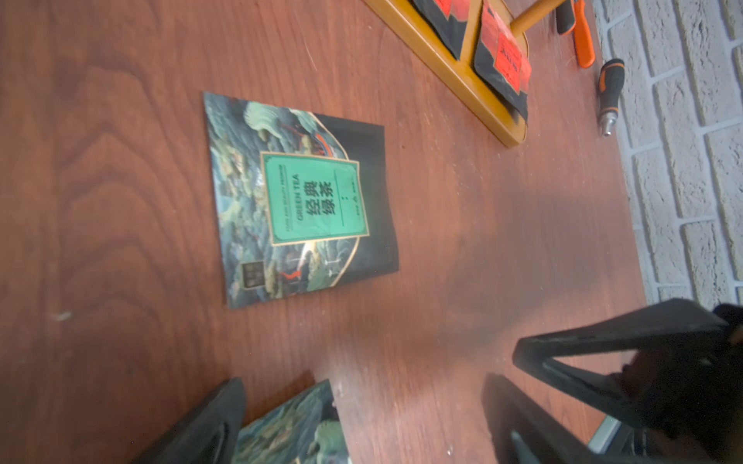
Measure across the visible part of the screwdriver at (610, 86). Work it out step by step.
Real size ~ 14.2 cm
Opposite edges: (602, 135), (615, 58)
Size in pixels = sqrt((615 - 602)**2 + (135 - 58)**2) = 78 px
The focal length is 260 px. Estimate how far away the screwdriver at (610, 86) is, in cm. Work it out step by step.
Distance = focal length * real size / size in pixels = 260 * 14.2 / 78 = 47.3 cm
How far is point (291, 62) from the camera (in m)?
0.130
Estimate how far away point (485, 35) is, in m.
0.223
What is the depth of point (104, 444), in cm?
7.9
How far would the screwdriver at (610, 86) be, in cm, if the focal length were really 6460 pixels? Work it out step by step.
Distance = focal length * real size / size in pixels = 6460 * 14.2 / 78 = 1176.1 cm
